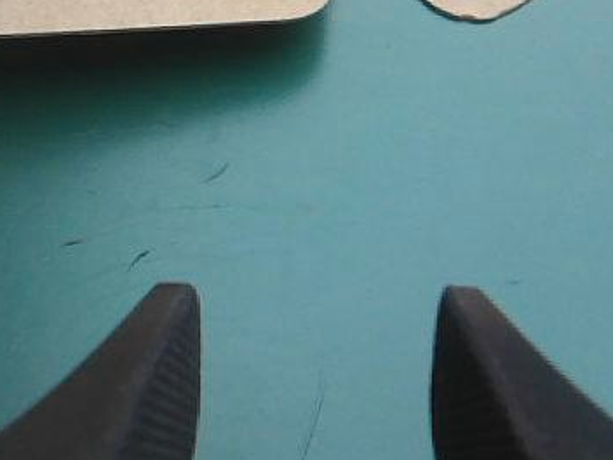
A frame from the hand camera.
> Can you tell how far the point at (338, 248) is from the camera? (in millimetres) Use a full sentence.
Looking through the camera, the point at (338, 248) is about 240 mm away.
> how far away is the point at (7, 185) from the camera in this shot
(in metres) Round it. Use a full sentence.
The point at (7, 185) is at a depth of 0.24 m.
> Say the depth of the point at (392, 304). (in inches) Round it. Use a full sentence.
The point at (392, 304) has a depth from the camera of 9 in.
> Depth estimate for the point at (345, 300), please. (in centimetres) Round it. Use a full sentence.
From where the picture was taken, the point at (345, 300) is about 23 cm away.
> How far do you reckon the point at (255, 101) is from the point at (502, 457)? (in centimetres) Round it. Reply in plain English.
Straight-line distance, the point at (255, 101) to the point at (502, 457): 18 cm.
